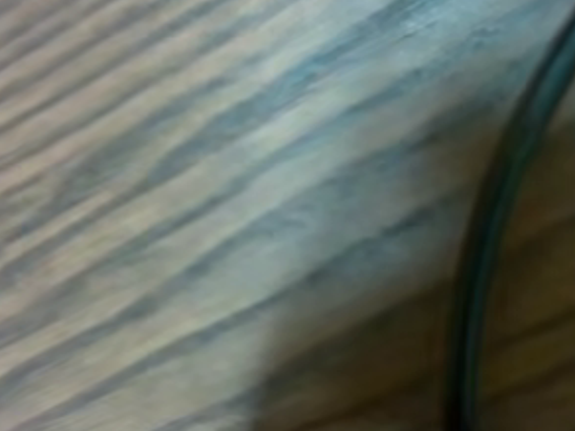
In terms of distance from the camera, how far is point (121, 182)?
0.353ft

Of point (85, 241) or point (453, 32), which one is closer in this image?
point (453, 32)

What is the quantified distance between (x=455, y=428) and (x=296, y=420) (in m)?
0.026

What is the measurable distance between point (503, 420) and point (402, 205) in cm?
3.6

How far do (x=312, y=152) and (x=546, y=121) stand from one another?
3.4 centimetres

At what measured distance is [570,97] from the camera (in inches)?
3.34

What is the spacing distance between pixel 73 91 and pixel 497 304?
0.074 meters

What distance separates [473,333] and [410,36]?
0.044m

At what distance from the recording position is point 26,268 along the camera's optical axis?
115 mm

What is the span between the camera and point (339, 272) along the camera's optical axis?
98mm

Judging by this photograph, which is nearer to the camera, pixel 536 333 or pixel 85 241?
pixel 536 333

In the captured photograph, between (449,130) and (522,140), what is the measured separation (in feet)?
0.034

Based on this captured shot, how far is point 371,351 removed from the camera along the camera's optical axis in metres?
0.097

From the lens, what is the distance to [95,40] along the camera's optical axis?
0.349 ft

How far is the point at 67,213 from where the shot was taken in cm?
11.1

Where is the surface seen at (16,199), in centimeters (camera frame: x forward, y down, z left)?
(11.4, -0.2, 4.4)

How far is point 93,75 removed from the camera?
0.352 feet

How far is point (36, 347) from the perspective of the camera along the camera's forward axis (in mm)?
116

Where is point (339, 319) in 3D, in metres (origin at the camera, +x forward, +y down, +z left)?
(0.098, 0.016, -0.008)

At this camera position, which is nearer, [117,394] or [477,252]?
[477,252]

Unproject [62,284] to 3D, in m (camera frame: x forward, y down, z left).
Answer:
(0.113, 0.012, 0.037)
